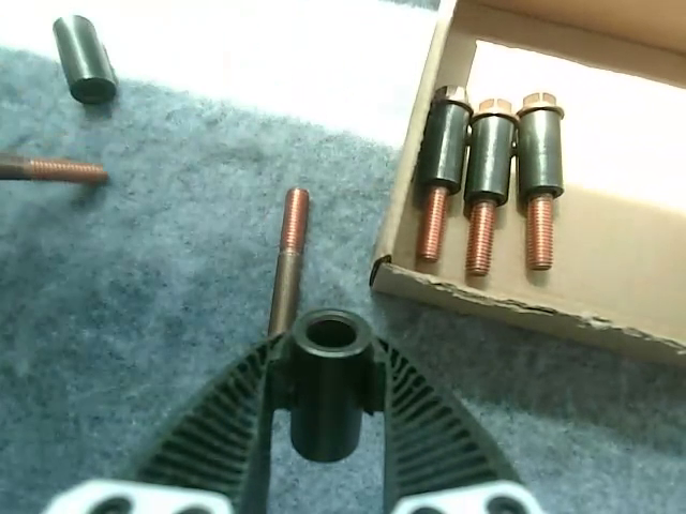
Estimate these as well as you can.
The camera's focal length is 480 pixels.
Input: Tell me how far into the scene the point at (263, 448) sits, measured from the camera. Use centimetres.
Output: 9.2 centimetres
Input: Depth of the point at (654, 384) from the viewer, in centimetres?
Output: 19.3 centimetres
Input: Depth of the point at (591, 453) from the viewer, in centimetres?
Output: 18.5 centimetres
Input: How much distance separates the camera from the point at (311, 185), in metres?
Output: 0.208 metres
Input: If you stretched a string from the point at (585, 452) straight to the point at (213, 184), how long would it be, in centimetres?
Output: 18.3 centimetres
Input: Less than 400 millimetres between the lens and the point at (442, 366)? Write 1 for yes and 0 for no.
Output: 1
